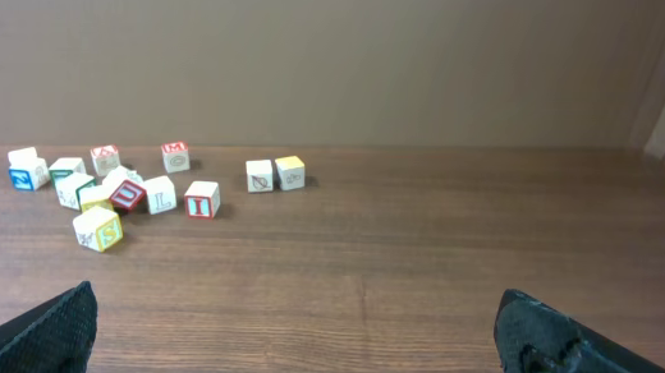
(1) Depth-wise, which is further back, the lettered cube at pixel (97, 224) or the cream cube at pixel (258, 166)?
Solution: the cream cube
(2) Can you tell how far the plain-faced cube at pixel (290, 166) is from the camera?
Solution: 50.7 cm
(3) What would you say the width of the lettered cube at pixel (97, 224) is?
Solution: 4.6 cm
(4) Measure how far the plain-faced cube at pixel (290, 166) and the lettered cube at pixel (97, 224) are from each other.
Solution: 22.1 cm
